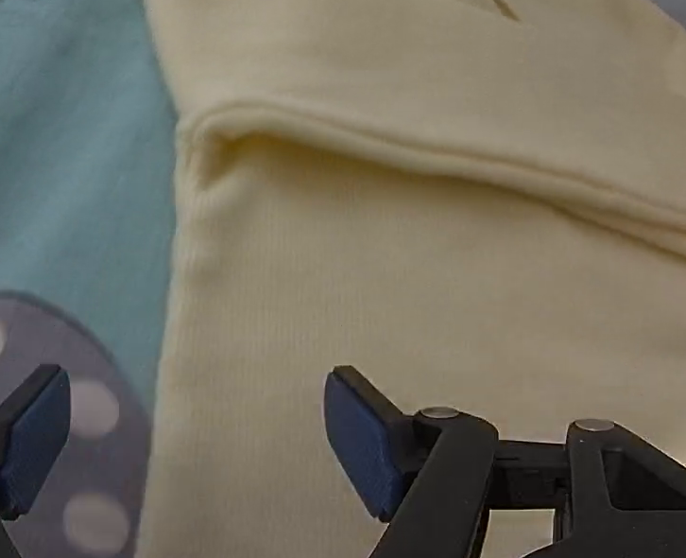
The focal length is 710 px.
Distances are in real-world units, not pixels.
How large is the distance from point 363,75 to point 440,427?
0.585 ft

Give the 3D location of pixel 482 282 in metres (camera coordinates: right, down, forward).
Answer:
(0.049, 0.002, 0.246)

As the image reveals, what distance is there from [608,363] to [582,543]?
7.44 inches

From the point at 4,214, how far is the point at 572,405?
0.192 m

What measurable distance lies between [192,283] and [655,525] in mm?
150

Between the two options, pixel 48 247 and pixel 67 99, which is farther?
pixel 67 99

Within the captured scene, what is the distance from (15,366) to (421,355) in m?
0.120

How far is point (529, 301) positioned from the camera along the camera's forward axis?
0.815ft

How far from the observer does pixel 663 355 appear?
0.853 ft

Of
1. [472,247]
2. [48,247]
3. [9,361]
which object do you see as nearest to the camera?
[9,361]

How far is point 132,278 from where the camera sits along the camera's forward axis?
0.634ft

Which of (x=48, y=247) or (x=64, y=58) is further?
(x=64, y=58)

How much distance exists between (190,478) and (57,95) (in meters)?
0.137

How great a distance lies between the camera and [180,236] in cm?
20.5

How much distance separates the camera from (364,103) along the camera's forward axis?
0.792 feet

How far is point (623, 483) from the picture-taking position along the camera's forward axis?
0.300 feet

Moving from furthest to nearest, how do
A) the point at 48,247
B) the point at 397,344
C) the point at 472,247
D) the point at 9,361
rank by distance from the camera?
the point at 472,247 > the point at 397,344 > the point at 48,247 > the point at 9,361

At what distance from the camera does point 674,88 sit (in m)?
0.402

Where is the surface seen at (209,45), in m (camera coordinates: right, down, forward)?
(-0.047, -0.084, 0.241)

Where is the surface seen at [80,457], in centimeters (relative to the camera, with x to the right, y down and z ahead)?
(-6.2, 4.5, 16.0)

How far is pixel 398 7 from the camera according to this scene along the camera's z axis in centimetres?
29.0

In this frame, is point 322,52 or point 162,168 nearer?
point 162,168

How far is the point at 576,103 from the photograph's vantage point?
0.958ft
